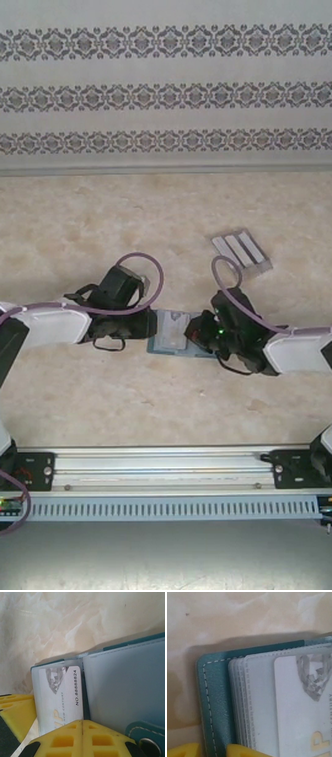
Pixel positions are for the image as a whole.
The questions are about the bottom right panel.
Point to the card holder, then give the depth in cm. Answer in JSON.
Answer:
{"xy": [214, 703], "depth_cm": 9.2}

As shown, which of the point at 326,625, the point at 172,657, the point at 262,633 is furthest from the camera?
the point at 326,625

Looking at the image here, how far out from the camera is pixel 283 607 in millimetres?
115

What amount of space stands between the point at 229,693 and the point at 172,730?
0.027 meters

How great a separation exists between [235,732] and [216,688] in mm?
20

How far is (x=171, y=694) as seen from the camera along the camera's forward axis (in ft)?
0.284

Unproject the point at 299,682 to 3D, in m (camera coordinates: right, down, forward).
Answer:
(0.021, 0.003, 0.104)

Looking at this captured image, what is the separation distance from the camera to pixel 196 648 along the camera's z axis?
91 millimetres

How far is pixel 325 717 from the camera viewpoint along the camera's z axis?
0.114 metres

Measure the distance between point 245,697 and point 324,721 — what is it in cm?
4.4

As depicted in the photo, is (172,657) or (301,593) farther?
(301,593)

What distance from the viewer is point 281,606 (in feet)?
0.376

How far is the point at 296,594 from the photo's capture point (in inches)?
4.70

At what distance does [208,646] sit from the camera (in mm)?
94

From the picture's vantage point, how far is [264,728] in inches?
3.81

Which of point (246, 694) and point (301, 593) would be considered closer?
point (246, 694)

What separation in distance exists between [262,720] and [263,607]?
0.051 m

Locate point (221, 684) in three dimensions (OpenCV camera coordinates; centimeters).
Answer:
(-1.1, 0.4, 9.2)
